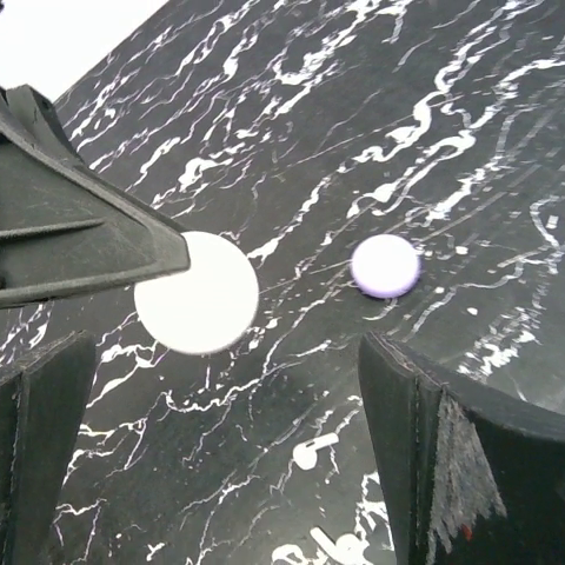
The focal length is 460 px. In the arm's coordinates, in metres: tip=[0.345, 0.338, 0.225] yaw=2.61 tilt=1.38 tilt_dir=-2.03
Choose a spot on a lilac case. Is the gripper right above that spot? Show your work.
Lilac case: at (386, 265)
Going straight down, the gripper lands at: (332, 439)
Gap right in the image ≈ 0.055 m
Gap up in the image ≈ 0.114 m
Image right, in the arm's axes = (cos(yaw), sin(yaw)) = (cos(2.61), sin(2.61)) = (-0.862, 0.507)
Image up, in the arm's axes = (-sin(yaw), cos(yaw)) = (-0.507, -0.862)
Move = gap right · image right + gap up · image up = 0.055 · (-0.862, 0.507) + 0.114 · (-0.507, -0.862) = (-0.105, -0.070) m
Goal = tip + move = (0.345, 0.338) + (-0.105, -0.070) = (0.240, 0.268) m
Length of the move = √((-0.105)² + (-0.070)²) = 0.126 m
Lined up (within 0.02 m)? 0.126 ≥ 0.02, so no
